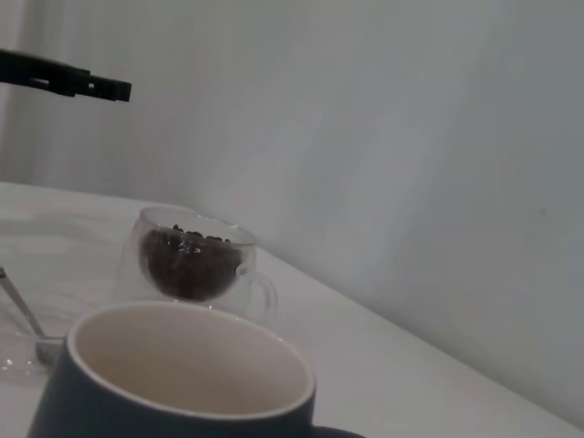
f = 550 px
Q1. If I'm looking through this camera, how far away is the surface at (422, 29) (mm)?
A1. 565 millimeters

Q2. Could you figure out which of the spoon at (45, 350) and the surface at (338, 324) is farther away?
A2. the surface at (338, 324)

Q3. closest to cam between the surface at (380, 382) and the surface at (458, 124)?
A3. the surface at (380, 382)

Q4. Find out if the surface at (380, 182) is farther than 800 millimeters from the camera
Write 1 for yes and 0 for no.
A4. 0

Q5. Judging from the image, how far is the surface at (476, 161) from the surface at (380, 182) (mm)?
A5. 113 millimeters

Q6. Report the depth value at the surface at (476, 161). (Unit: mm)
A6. 518 millimeters

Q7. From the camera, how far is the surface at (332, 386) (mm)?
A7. 395 millimeters

